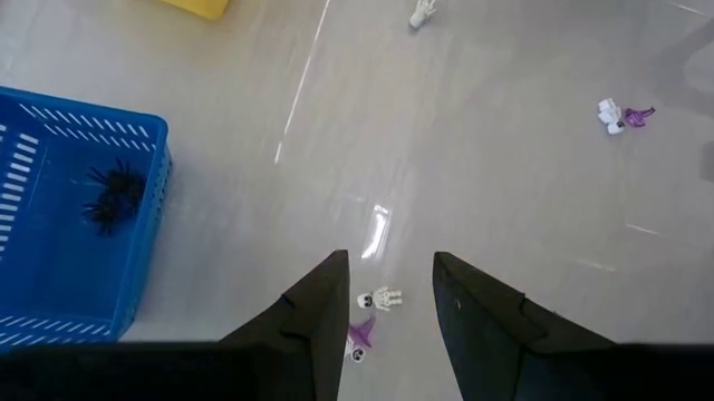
Camera distance of the little skeleton at 380,300? Answer: 28.7 centimeters
Camera distance of the spot at pixel 528,292? Answer: 31.3 centimeters
Camera distance of the spot at pixel 455,85? Answer: 33.0 centimeters
Camera distance of the spot at pixel 209,301? Answer: 26.9 centimeters
Camera distance of the spot at pixel 447,234? Answer: 30.8 centimeters
